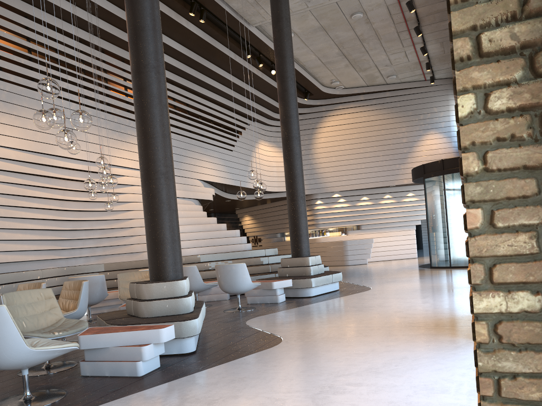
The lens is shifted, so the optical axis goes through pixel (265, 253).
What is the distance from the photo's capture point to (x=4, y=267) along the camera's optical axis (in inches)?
302

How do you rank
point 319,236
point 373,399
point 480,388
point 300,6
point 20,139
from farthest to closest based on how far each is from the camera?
point 319,236 → point 300,6 → point 20,139 → point 373,399 → point 480,388

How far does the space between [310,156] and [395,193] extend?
3443 millimetres

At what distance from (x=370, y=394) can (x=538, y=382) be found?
166 cm

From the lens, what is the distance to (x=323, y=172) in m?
16.8

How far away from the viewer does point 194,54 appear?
1121 centimetres

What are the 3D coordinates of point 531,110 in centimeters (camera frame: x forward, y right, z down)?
(139, 79, -43)

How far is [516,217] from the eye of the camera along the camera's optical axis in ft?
4.60

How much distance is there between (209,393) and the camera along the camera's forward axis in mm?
3280

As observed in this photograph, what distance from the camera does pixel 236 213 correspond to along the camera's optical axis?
21521mm

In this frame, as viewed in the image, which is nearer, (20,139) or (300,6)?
(20,139)

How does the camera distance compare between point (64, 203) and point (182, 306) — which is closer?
point (182, 306)

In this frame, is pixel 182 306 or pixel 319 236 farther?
pixel 319 236

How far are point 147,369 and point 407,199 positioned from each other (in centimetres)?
1506

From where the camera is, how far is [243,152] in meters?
14.9

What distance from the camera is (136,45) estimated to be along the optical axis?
5026mm

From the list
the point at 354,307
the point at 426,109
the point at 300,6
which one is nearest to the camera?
the point at 354,307

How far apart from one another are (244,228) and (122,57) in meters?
11.9

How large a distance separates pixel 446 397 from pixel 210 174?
35.7ft

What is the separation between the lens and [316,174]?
16.9 metres

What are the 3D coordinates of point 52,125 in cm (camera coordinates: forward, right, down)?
(385, -176, -106)

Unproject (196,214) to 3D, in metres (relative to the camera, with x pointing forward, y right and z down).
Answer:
(11.46, -1.71, -0.95)

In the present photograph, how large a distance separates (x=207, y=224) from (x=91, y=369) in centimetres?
754
